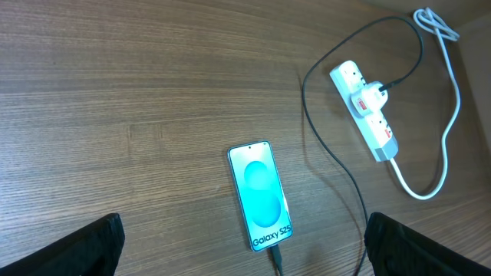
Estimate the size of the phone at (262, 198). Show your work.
True size ≈ 14.6 cm
Edges: (248, 144), (274, 244)
Apparent size = √((274 − 248)² + (244 − 144)²) = 103 px
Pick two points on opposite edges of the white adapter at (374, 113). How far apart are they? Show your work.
True size ≈ 20.6 cm
Edges: (346, 61), (396, 153)
Apparent size = √((396 − 346)² + (153 − 61)²) = 105 px
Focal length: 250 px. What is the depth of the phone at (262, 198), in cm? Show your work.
Distance = focal length × true size ÷ apparent size = 250 × 14.6 ÷ 103 = 35.4 cm
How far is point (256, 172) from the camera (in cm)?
35.9
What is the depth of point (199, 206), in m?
0.323
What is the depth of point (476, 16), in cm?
73.6
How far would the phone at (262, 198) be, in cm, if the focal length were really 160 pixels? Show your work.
Distance = focal length × true size ÷ apparent size = 160 × 14.6 ÷ 103 = 22.7 cm
